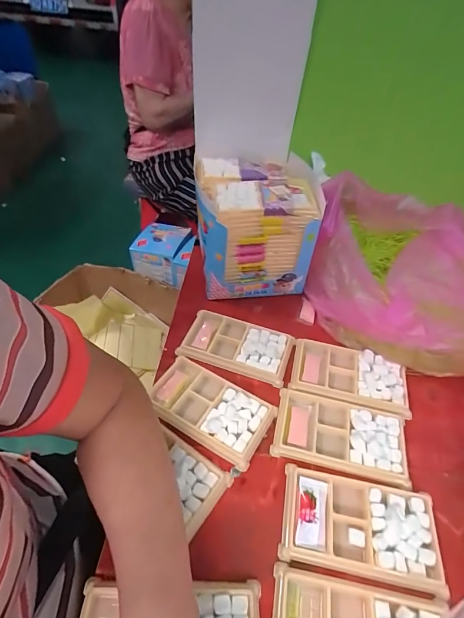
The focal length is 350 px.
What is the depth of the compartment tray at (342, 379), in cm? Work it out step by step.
Endpoints: (293, 359), (407, 390)
Physical size: about 14.2 cm
Size in pixels = sqrt((407 - 293)^2 + (390 - 359)^2) = 118 px
Distance = focal length * physical size / size in pixels = 350 * 14.2 / 118 = 42.1 cm
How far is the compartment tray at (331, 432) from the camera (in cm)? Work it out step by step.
Endpoints: (275, 423), (407, 456)
Physical size: about 14.3 cm
Size in pixels = sqrt((407 - 275)^2 + (456 - 423)^2) = 136 px
Distance = focal length * physical size / size in pixels = 350 * 14.3 / 136 = 36.8 cm
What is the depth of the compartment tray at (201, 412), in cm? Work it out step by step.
Endpoints: (156, 381), (261, 440)
Physical size: about 13.4 cm
Size in pixels = sqrt((261 - 156)^2 + (440 - 381)^2) = 120 px
Distance = focal length * physical size / size in pixels = 350 * 13.4 / 120 = 39.1 cm
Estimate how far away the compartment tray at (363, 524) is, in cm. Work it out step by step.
Endpoints: (286, 466), (448, 599)
Physical size: about 18.8 cm
Size in pixels = sqrt((448 - 286)^2 + (599 - 466)^2) = 210 px
Distance = focal length * physical size / size in pixels = 350 * 18.8 / 210 = 31.3 cm
